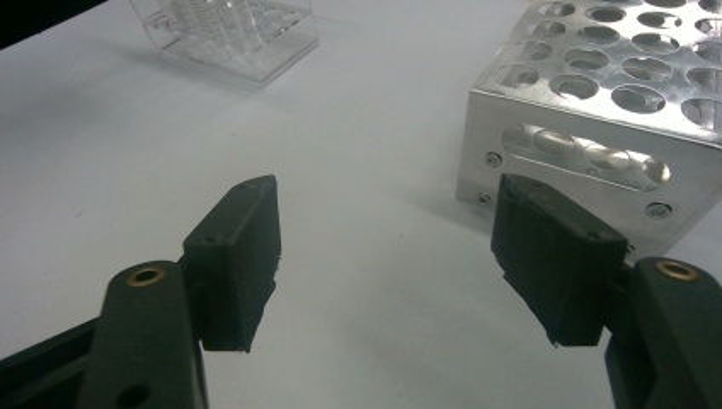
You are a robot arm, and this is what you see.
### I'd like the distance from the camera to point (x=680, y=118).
It's about 13.6 centimeters away.

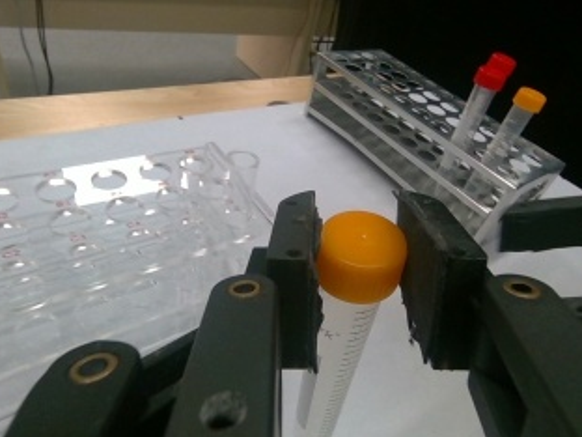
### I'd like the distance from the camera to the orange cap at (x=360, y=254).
It's about 9.3 centimeters away.

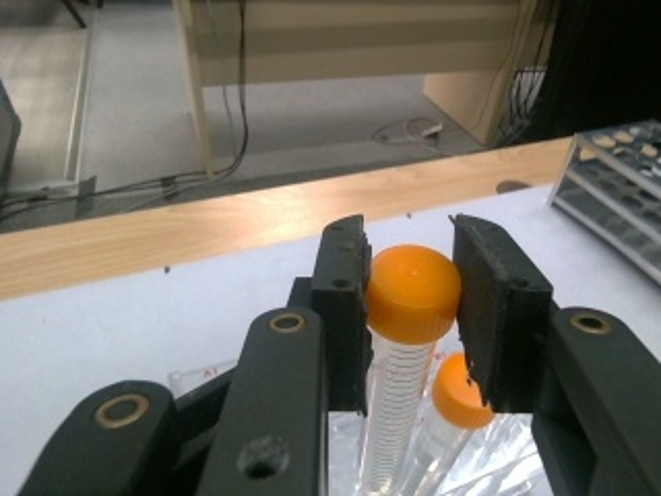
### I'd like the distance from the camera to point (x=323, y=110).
It's about 209.2 centimeters away.

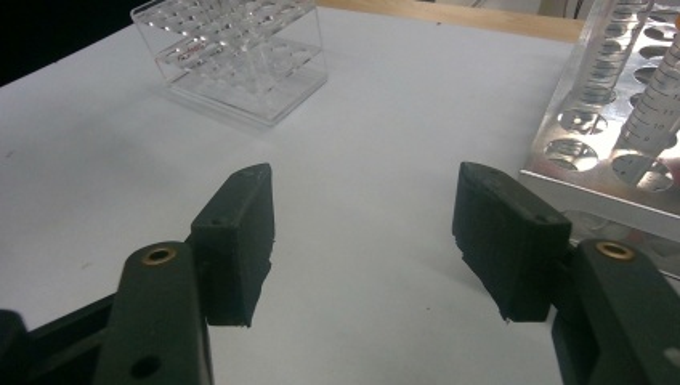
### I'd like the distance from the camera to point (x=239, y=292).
It's about 7.4 centimeters away.

